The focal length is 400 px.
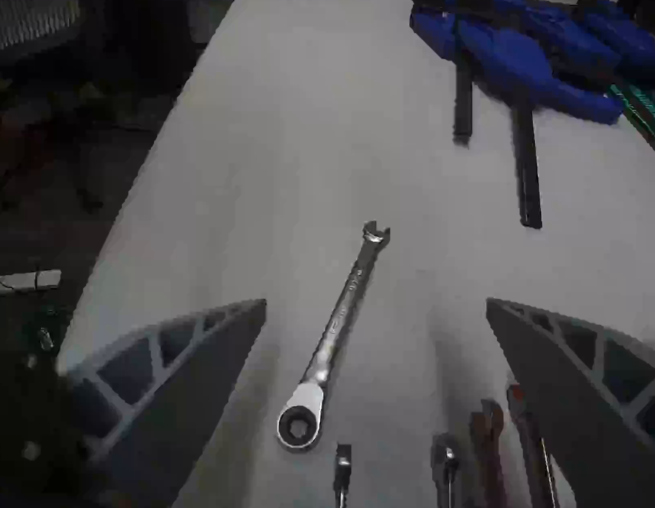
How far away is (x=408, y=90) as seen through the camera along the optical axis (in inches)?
12.78

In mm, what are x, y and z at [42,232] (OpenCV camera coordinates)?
(-1020, -59, 1370)

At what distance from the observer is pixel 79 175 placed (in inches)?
58.65

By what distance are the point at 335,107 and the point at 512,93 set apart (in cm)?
15.0

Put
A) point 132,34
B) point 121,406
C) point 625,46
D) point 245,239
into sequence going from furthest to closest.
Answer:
point 132,34 → point 625,46 → point 245,239 → point 121,406

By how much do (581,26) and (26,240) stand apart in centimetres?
168.8

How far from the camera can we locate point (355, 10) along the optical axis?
0.452m

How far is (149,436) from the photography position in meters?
0.074

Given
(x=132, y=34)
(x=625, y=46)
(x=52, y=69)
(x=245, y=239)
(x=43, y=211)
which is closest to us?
(x=245, y=239)

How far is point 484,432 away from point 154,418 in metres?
0.132

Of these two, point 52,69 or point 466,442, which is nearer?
point 466,442

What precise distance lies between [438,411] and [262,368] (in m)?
0.077

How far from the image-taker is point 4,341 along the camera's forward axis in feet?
3.666

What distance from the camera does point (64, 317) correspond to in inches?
45.81

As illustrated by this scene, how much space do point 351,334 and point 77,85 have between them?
1.586 meters

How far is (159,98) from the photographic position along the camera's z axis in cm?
187.1

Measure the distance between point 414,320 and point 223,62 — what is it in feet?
1.000

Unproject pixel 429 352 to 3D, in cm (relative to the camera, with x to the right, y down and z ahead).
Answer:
(4.6, 4.6, 18.0)

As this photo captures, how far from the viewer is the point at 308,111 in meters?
0.303

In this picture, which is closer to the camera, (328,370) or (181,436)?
(181,436)

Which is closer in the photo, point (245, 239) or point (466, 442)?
point (466, 442)

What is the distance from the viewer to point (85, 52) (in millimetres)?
1229

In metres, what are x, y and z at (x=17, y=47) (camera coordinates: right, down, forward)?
(-1.015, -0.629, 1.103)
